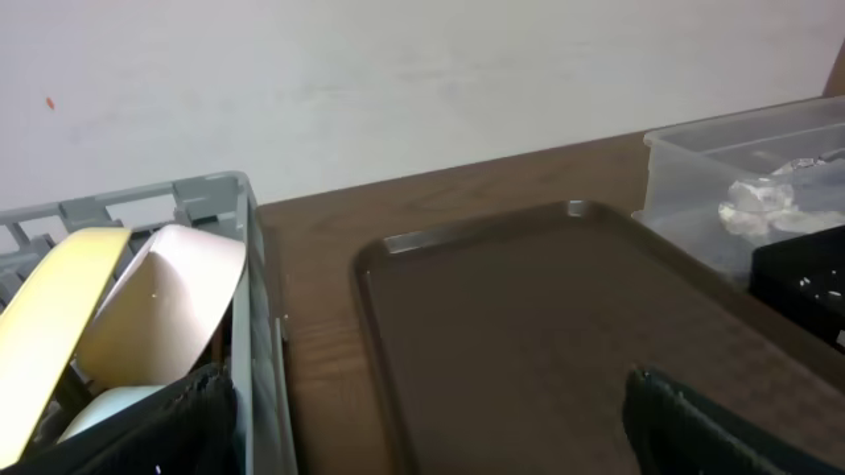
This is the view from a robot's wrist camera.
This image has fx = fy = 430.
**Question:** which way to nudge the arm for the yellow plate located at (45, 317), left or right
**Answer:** Left.

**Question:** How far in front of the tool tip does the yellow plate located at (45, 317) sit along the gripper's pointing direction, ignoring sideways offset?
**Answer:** The yellow plate located at (45, 317): 48 mm.

